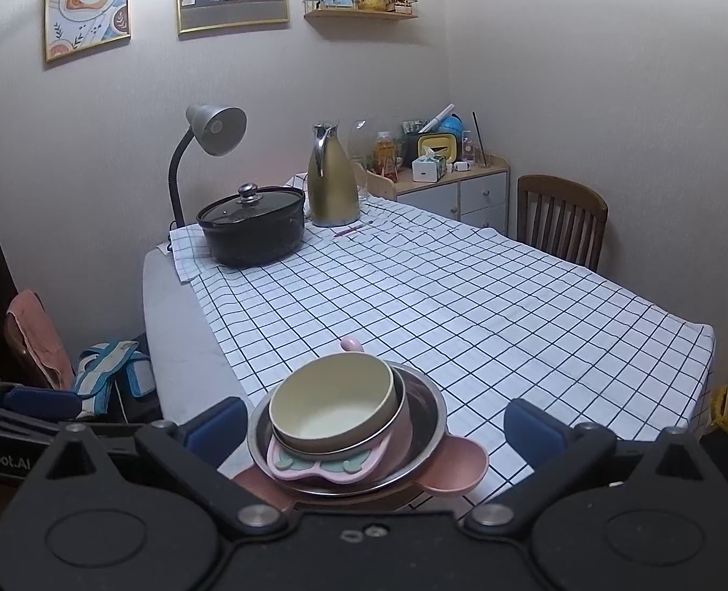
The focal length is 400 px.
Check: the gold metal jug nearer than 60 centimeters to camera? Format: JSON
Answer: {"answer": false}
